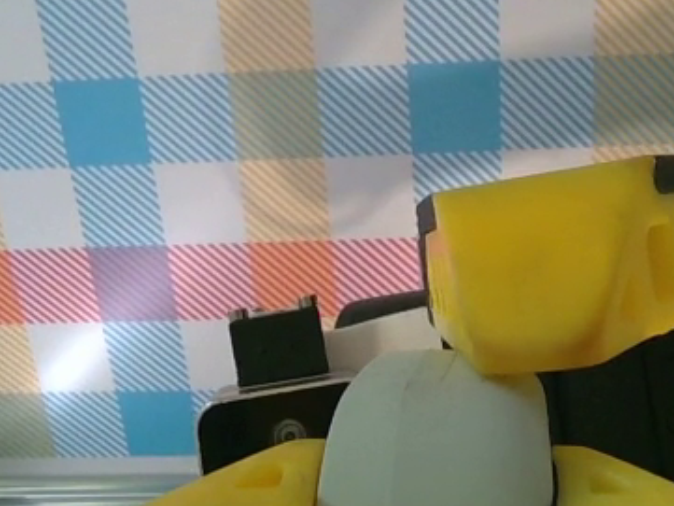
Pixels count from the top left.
Q: From where the camera stands, is the spot at pixel [305, 254] or the spot at pixel [574, 389] closer? Answer in a sentence.
A: The spot at pixel [574, 389] sits closer.
Q: I want to know how far the spot at pixel [269, 213] is from the camera. Tell me briefly.
A: Somewhere near 29.9in.
Q: What's the camera's distance to the spot at pixel [27, 411]? Answer in a sentence.
A: The camera is 35.7in from the spot at pixel [27, 411].
